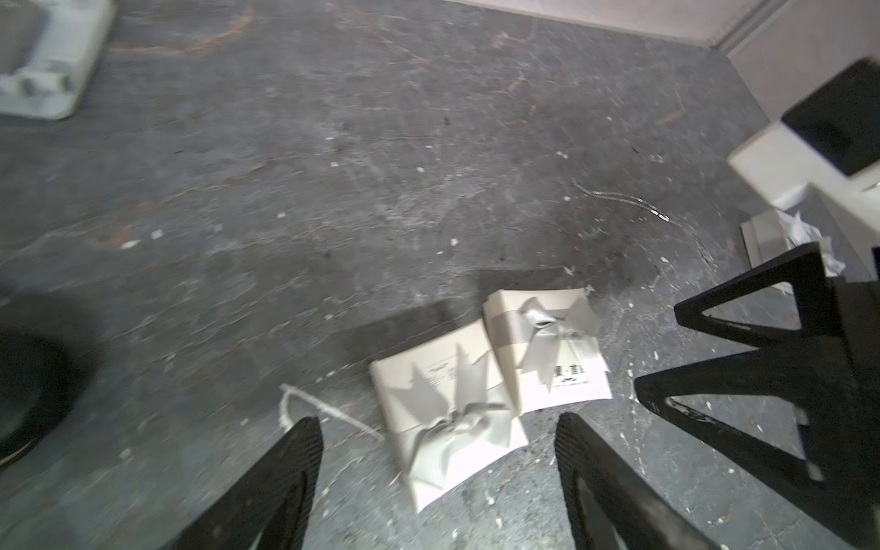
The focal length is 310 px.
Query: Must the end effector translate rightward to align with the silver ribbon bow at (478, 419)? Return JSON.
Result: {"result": true}
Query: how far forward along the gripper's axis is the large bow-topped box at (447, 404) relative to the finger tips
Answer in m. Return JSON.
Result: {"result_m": 0.061}
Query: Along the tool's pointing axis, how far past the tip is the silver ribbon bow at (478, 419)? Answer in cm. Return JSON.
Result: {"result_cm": 5.5}
